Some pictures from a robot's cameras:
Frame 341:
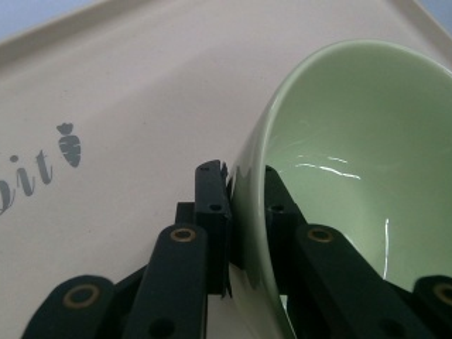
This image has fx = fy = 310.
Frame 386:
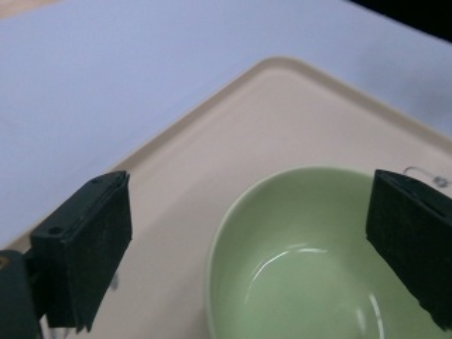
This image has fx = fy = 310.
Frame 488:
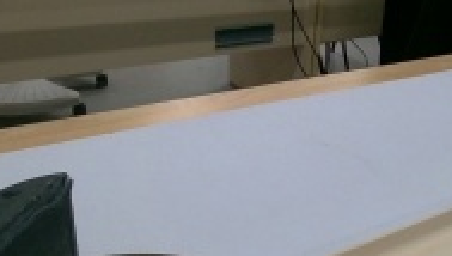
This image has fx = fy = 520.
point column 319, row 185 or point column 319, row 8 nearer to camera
Point column 319, row 185.

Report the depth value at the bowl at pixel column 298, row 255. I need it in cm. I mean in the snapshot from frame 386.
18.7cm.

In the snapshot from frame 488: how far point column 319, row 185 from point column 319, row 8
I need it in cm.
137.2cm.

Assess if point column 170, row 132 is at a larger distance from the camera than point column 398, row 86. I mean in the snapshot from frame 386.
No.

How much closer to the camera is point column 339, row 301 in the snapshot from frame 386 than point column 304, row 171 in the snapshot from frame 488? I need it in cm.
20.7cm.

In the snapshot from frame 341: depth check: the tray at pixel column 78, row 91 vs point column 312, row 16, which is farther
Point column 312, row 16.

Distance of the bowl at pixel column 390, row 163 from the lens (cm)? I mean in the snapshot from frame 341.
13.6cm.

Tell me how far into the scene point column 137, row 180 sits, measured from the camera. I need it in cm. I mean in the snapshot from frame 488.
36.3cm.

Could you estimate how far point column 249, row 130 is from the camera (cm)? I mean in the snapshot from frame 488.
44.4cm.

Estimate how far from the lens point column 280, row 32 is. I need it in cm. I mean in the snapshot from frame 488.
164.6cm.

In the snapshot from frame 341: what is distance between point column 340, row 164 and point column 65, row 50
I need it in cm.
13.8cm.

